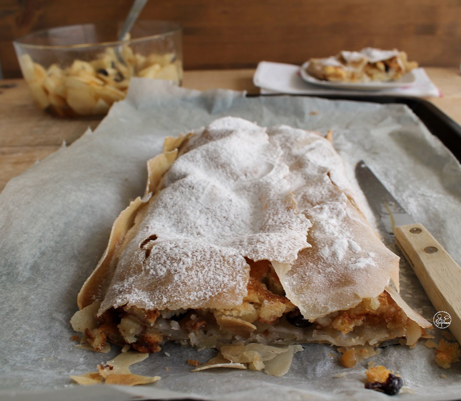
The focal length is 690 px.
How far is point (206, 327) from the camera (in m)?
0.396
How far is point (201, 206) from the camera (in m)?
0.435
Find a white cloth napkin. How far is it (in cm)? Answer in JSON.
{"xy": [299, 86], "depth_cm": 69.9}
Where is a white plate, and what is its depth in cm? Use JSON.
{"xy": [358, 86], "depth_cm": 66.4}
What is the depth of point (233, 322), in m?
0.389
